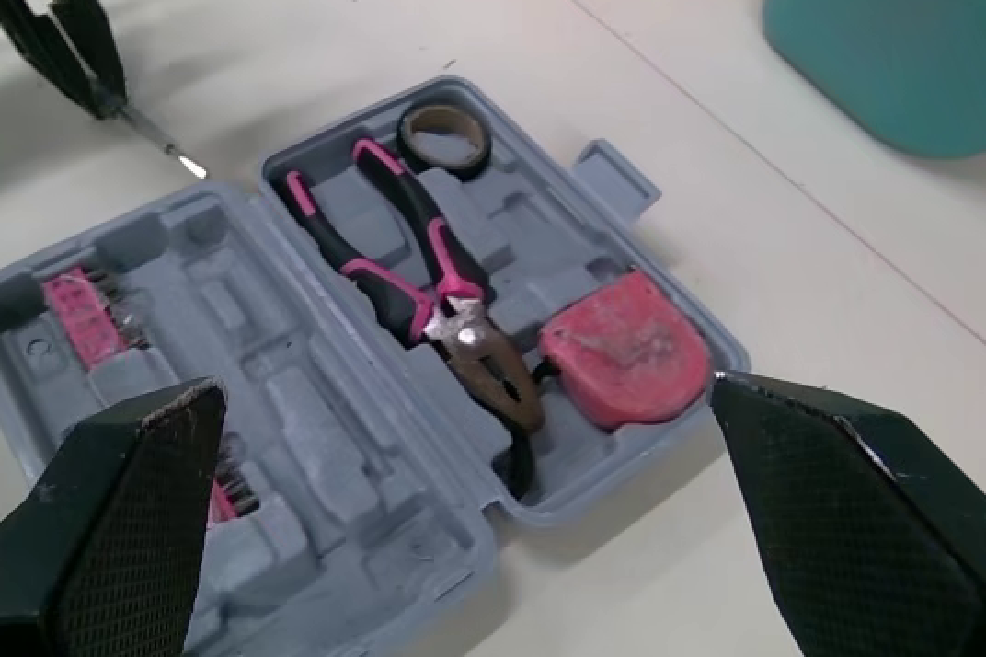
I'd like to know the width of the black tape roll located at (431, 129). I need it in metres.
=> Something like 0.044 m.
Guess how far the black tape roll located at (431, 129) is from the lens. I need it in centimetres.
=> Roughly 34.7 cm.
